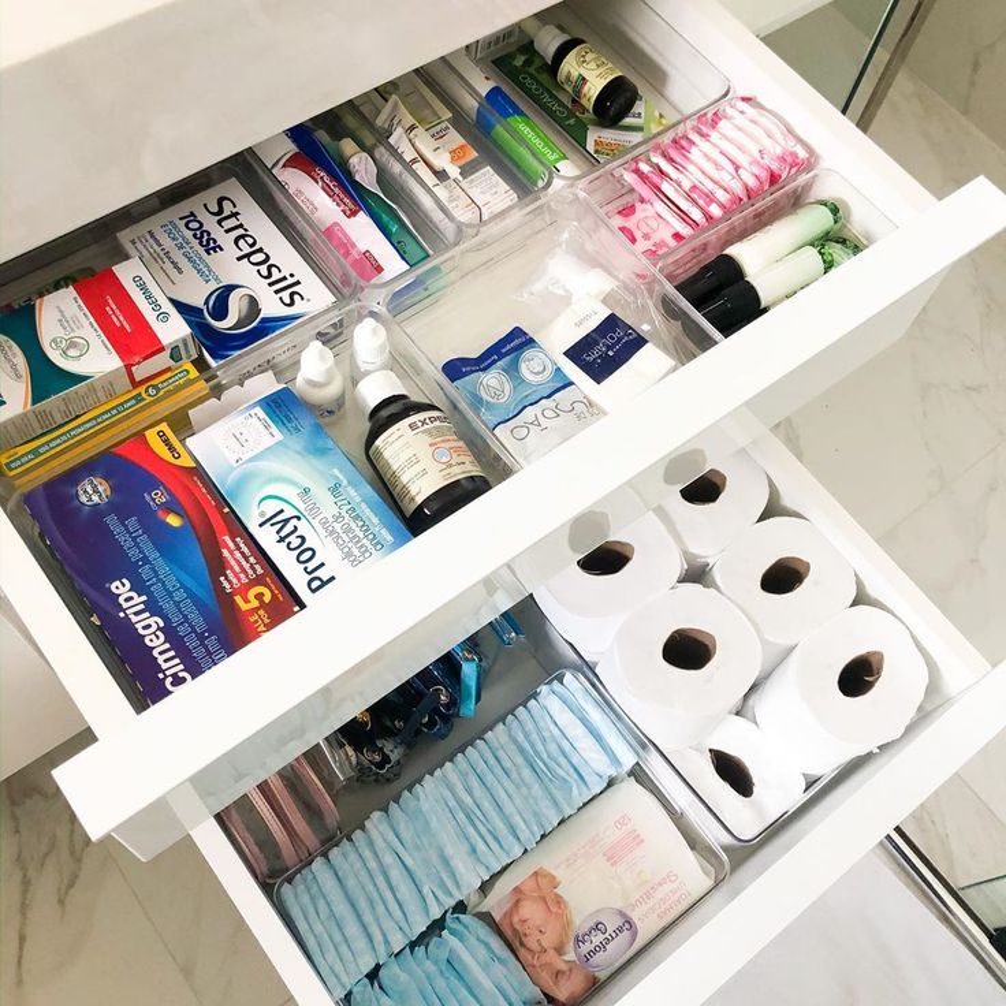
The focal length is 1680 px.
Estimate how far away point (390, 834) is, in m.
1.06
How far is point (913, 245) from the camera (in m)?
0.86
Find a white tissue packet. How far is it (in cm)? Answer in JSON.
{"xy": [595, 891], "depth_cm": 107.7}
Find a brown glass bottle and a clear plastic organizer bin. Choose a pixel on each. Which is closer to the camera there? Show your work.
Brown glass bottle: at (417, 453), depth ≈ 88.8 cm
Clear plastic organizer bin: at (533, 297), depth ≈ 99.8 cm
Comparison: 88.8 < 99.8
Closer: brown glass bottle
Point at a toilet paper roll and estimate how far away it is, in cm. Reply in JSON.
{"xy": [844, 690], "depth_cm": 108.0}
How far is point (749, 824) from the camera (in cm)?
106.2
